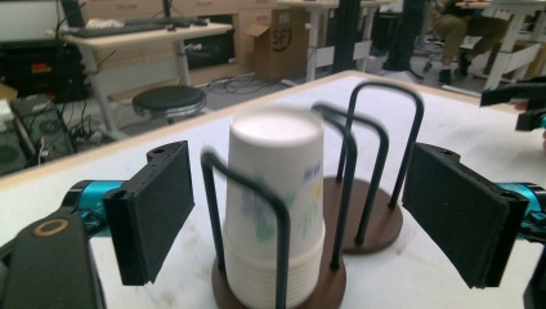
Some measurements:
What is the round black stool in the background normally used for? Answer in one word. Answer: Sitting
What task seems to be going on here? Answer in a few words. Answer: Handling stacked paper cups
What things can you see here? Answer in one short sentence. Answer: I can see a stack of paper cups in a black wire holder on a white table, with gripper jaws on both sides and desks, a stool and a cardboard box behind.
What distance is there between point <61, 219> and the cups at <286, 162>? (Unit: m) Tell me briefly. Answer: The actual distance between point <61, 219> and the cups at <286, 162> is close to 0.096 m.
